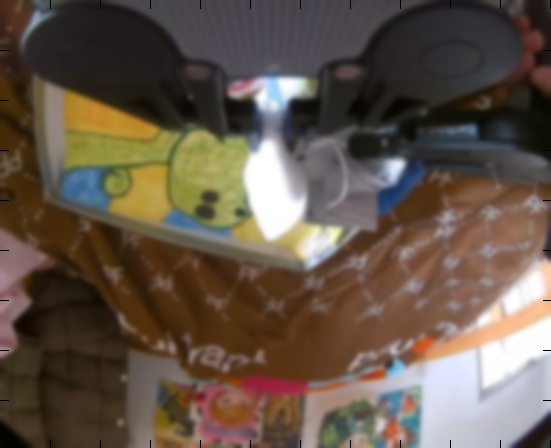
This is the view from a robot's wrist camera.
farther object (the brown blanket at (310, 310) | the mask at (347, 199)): The brown blanket.
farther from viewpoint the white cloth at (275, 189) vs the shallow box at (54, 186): The shallow box.
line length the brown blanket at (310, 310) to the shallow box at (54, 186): 40.0 centimeters.
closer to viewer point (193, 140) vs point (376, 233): Point (193, 140).
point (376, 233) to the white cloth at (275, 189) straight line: 23.7 centimeters.
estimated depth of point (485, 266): 30.2 centimeters.
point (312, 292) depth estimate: 37.7 centimeters.
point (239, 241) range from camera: 32.1 centimeters.
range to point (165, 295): 34.1 centimeters.
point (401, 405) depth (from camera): 73.2 centimeters.
